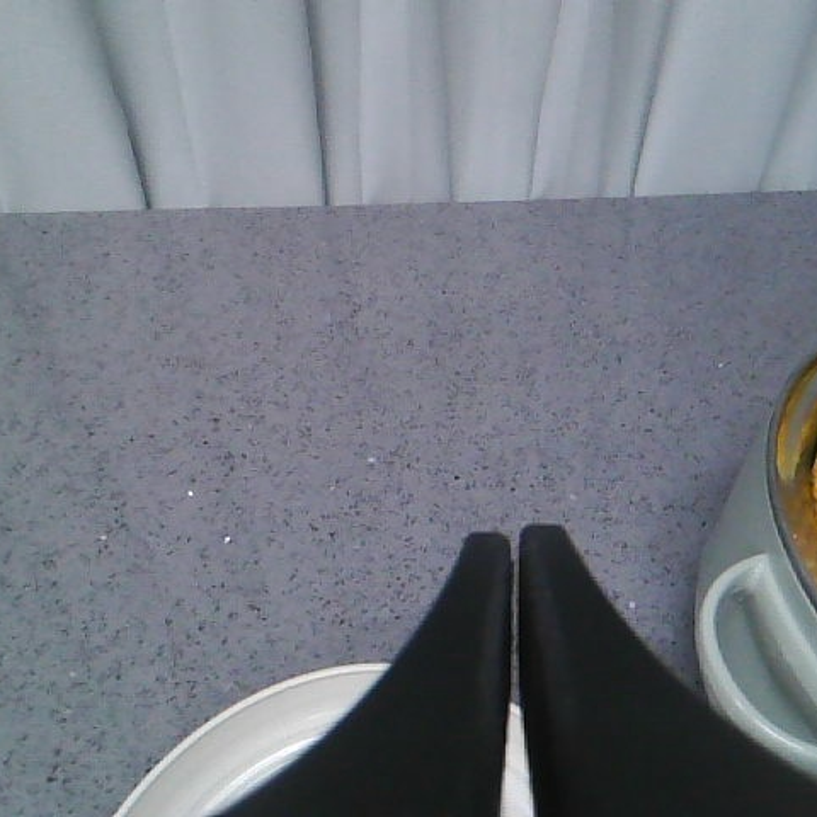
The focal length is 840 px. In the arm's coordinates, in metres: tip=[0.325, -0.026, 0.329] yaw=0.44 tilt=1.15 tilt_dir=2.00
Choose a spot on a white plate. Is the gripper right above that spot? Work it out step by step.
White plate: pixel (266, 731)
Going straight down, the gripper lands: below the image
Error right in the image ≈ -0.084 m
Error up in the image ≈ 0.072 m
Image right, in the arm's axes = (cos(yaw), sin(yaw)) = (cos(0.44), sin(0.44)) = (0.905, 0.426)
Image up, in the arm's axes = (-sin(yaw), cos(yaw)) = (-0.426, 0.905)
Move = error right × image right + error up × image up = -0.084 × (0.905, 0.426) + 0.072 × (-0.426, 0.905) = (-0.107, 0.029) m
Goal = tip + move = (0.325, -0.026) + (-0.107, 0.029) = (0.218, 0.003) m
Distance to move = √((-0.107)² + 0.029²) = 0.111 m
Lined up (within 0.02 m)? 0.111 ≥ 0.02, so no
